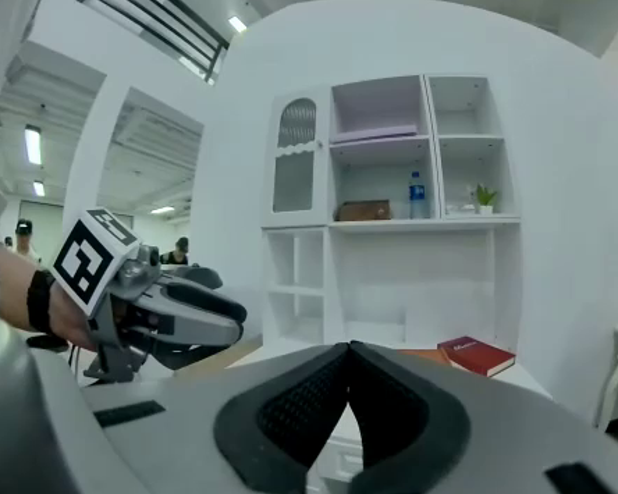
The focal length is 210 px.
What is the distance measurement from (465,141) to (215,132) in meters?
1.84

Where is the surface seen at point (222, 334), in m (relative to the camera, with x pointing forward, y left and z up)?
(0.193, 0.084, -0.083)

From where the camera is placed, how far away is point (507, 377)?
410 mm

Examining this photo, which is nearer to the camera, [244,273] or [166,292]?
[166,292]

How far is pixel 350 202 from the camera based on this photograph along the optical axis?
825 mm

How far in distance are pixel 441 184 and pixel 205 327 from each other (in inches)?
29.19

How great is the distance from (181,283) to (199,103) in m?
2.27

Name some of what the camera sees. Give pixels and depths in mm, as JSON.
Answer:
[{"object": "bottle", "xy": [418, 198], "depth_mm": 759}]

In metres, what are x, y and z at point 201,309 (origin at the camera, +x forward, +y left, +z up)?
(0.203, 0.108, -0.062)

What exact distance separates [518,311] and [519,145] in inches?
29.59

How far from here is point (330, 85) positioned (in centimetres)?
78.6

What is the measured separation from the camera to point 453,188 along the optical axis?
77.5 cm

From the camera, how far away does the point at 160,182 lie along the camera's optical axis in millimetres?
3195

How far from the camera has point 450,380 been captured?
62 millimetres

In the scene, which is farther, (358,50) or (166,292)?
(358,50)

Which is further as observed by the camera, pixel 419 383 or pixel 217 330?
pixel 217 330

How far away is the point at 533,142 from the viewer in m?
0.55

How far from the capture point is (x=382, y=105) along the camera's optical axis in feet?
2.74
